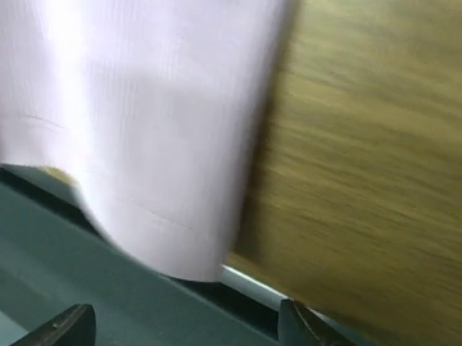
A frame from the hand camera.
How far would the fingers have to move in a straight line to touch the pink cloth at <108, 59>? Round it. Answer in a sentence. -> The pink cloth at <108, 59> is located 7 centimetres from the end effector's fingertips.
